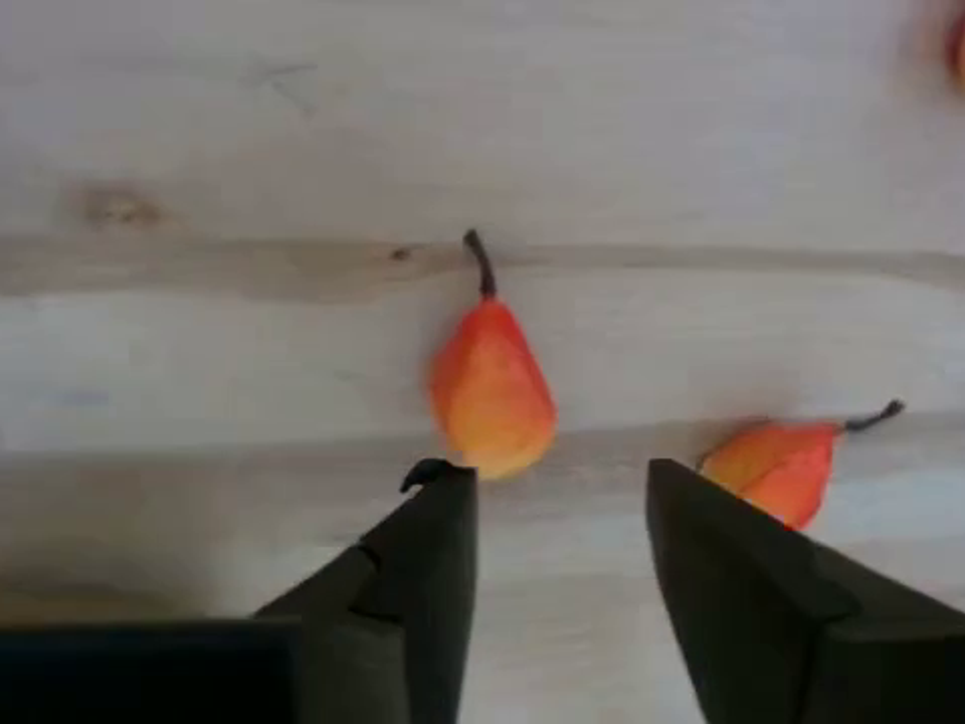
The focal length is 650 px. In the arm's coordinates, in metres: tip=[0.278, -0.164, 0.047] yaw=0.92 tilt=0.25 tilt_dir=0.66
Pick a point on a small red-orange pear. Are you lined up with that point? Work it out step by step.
Small red-orange pear: at (491, 401)
Going straight down, the gripper lands at: (515, 406)
Gap right in the image ≈ -0.005 m
Gap up in the image ≈ 0.001 m
Image right, in the arm's axes = (cos(yaw), sin(yaw)) = (cos(0.92), sin(0.92)) = (0.606, 0.796)
Image up, in the arm's axes = (-sin(yaw), cos(yaw)) = (-0.796, 0.606)
Move = gap right × image right + gap up × image up = -0.005 × (0.606, 0.796) + 0.001 × (-0.796, 0.606) = (-0.004, -0.003) m
Goal = tip + move = (0.278, -0.164) + (-0.004, -0.003) = (0.274, -0.167) m
Length of the move = √((-0.004)² + (-0.003)²) = 0.005 m
Lined up (within 0.02 m)? 0.005 < 0.02, so yes
